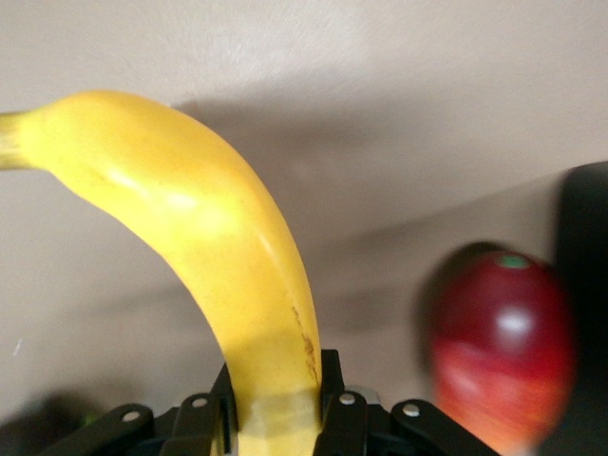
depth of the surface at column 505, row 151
The surface at column 505, row 151 sits about 0.183 m away.
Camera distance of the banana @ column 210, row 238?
It's roughly 0.101 m from the lens.
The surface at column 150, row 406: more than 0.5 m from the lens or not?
no
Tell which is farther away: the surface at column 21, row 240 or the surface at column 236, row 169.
It's the surface at column 21, row 240.
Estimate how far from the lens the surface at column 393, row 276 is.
It's about 0.206 m away.
